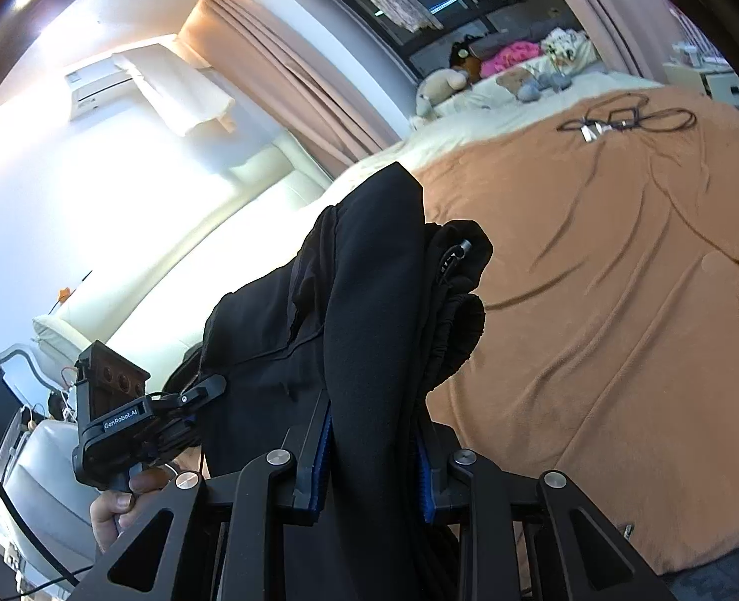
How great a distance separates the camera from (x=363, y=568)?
0.240 feet

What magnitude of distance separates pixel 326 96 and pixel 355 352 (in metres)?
1.70

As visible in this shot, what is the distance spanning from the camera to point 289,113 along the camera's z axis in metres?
1.51

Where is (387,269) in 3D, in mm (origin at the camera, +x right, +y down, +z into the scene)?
(6, -10, 103)

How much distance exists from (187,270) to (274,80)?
1.16 metres

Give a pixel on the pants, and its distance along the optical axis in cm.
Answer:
(368,283), 10.3 cm

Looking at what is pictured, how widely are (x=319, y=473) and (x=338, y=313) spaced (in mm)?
50

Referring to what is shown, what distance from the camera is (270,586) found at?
1.41 inches

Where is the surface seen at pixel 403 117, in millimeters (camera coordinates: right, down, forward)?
(171, -945, 1457)

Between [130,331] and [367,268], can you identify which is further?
[130,331]

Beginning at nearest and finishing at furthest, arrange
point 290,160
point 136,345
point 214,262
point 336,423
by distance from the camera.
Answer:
point 336,423 < point 136,345 < point 214,262 < point 290,160

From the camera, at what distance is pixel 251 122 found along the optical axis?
155.9 cm

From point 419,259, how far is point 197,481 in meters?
0.09

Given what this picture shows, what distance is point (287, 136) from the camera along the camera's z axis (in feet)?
5.32

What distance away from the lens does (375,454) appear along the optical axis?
81 mm

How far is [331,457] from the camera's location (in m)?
0.09

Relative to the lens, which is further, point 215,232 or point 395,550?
point 215,232

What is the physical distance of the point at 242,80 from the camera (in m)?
1.42
